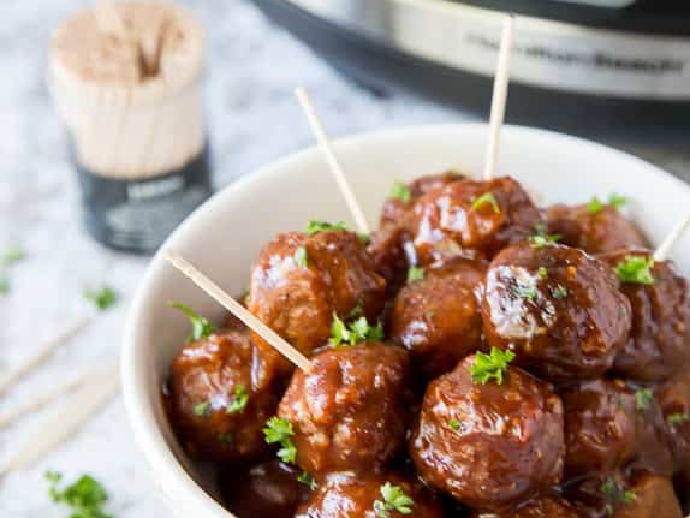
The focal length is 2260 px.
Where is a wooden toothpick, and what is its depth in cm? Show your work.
Position in the image: (499, 97)
Opposite edges: (488, 180), (510, 16)
Span in pixels = sqrt((510 - 488)**2 + (180 - 16)**2) = 165 px
True span ~ 3.6 cm
Depth = focal length * true span / span in pixels = 2260 * 3.6 / 165 = 49.3 cm
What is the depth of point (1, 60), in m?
0.681
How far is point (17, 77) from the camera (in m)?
0.673
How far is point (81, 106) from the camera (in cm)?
57.4
